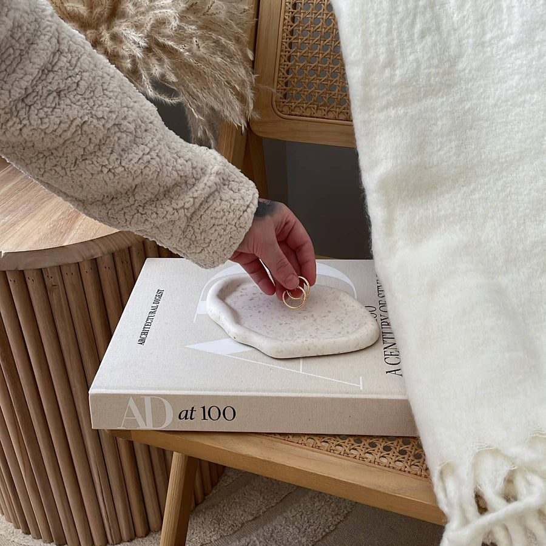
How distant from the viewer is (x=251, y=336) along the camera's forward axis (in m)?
0.48

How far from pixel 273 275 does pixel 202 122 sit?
26 centimetres

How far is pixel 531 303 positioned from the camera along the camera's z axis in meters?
0.45

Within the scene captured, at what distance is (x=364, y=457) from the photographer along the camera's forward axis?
1.44 ft

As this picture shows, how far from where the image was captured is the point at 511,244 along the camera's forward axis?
48cm

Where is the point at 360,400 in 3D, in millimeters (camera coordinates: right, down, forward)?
(66, 97, 436)

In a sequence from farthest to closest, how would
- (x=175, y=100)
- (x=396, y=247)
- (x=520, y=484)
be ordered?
(x=175, y=100), (x=396, y=247), (x=520, y=484)

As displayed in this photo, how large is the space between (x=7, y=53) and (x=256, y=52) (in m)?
0.40

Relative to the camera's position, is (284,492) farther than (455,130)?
Yes

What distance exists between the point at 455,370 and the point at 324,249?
706 mm

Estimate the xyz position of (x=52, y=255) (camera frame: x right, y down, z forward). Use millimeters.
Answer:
(-234, -19, 607)

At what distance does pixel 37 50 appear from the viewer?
389 millimetres

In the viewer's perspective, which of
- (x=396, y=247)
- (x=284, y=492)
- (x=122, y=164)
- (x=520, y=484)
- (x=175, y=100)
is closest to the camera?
(x=520, y=484)

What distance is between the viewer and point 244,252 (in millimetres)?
502

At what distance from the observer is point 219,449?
0.45 m

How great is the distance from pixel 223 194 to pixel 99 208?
10cm

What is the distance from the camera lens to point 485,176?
51cm

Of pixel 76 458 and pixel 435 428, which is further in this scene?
pixel 76 458

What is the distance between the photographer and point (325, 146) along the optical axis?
98 centimetres

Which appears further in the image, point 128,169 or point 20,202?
point 20,202

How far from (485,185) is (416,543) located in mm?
547

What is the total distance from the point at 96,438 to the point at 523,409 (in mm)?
548

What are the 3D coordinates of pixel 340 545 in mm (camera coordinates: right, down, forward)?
(94, 384, 806)
